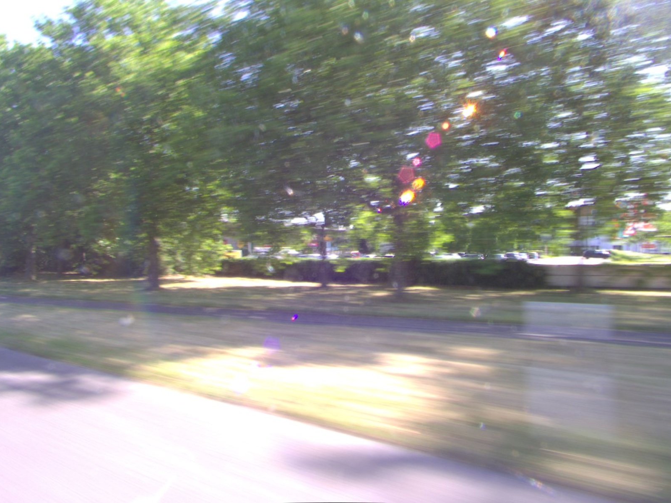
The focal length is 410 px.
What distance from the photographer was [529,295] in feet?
63.3

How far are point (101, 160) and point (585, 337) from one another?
21.3 m

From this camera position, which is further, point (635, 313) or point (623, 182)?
point (623, 182)

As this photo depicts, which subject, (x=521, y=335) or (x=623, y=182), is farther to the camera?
(x=623, y=182)

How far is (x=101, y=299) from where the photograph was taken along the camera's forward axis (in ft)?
56.5

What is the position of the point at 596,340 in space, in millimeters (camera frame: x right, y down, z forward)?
(5150, 1682, 8124)

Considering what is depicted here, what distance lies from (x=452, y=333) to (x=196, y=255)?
30.1 meters

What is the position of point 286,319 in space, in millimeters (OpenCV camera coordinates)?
(-1371, 1811, 11367)

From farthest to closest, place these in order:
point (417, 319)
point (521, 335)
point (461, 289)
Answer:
point (461, 289)
point (417, 319)
point (521, 335)

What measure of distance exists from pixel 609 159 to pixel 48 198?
85.1 feet

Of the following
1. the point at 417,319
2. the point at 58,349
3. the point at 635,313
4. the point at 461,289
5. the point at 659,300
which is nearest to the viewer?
the point at 58,349

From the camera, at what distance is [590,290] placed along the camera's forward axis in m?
18.9

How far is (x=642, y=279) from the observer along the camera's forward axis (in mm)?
20236

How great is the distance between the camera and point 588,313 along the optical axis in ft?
38.8

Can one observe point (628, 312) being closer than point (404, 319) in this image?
No

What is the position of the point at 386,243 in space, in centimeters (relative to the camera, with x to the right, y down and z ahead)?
(332, -47, 2678)

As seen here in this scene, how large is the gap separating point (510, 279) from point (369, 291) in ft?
25.0

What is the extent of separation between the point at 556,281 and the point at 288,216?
15.7 metres

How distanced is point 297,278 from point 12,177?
2092 cm

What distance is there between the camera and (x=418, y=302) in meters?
16.1

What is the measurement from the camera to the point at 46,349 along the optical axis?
7019mm

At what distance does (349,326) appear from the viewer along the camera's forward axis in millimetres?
9786

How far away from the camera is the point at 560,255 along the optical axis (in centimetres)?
2330
